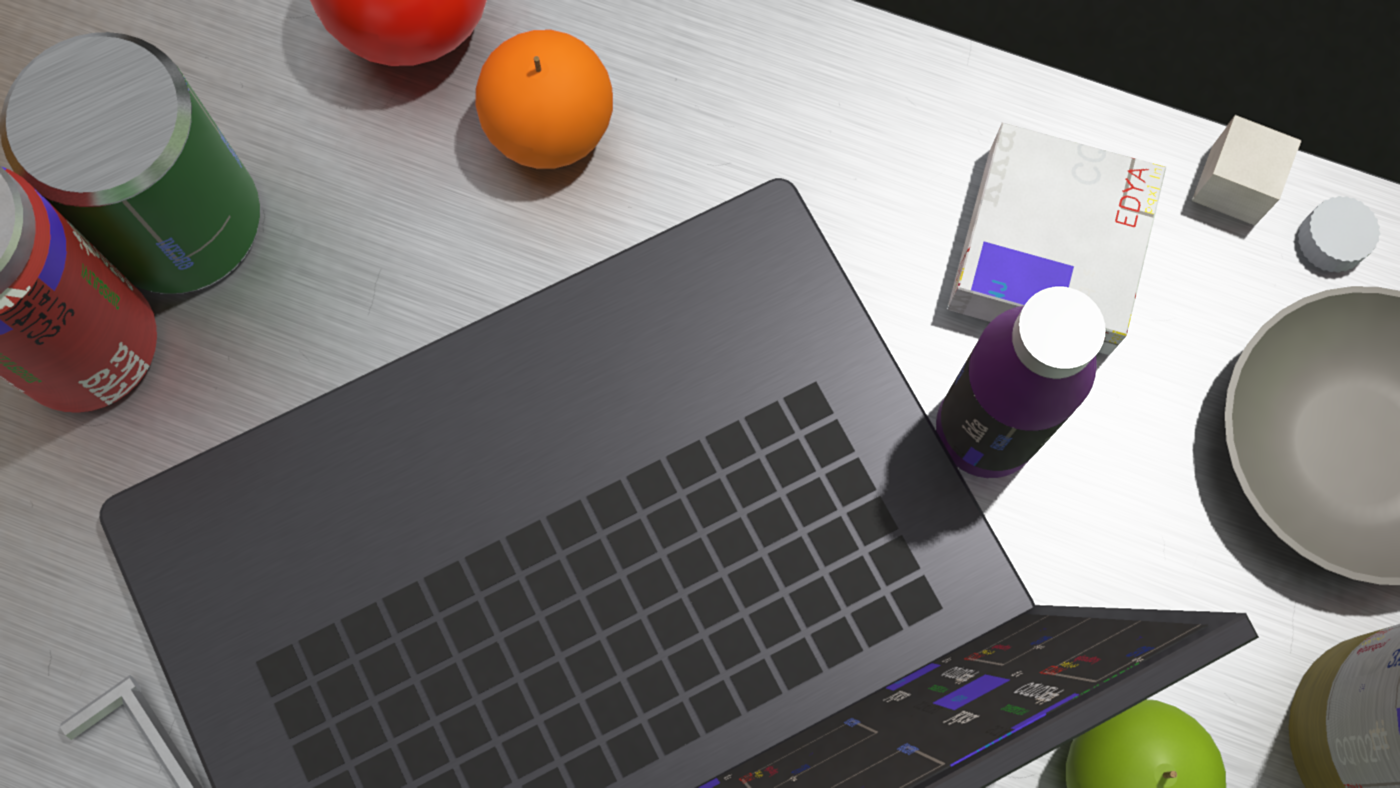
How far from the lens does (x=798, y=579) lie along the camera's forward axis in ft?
2.15

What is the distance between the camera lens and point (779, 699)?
64.2 centimetres

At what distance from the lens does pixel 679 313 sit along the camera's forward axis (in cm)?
68.7

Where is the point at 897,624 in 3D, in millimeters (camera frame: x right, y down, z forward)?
(82, 96, 650)

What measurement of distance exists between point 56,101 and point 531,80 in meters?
0.19

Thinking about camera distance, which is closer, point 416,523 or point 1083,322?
point 1083,322

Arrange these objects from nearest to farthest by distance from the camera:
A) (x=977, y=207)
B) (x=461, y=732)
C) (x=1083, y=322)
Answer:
1. (x=1083, y=322)
2. (x=461, y=732)
3. (x=977, y=207)

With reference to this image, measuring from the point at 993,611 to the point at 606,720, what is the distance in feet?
0.55

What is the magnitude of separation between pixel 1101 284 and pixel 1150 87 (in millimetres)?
631

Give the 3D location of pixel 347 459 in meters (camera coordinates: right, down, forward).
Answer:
(-0.151, 0.028, 0.668)

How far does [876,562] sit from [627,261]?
0.563ft

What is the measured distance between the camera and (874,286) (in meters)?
0.70

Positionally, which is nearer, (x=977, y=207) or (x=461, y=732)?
(x=461, y=732)

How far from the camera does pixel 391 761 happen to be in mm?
634

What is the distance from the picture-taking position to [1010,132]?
0.69 meters

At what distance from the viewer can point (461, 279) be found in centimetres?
70.3

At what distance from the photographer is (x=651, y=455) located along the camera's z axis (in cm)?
67.0
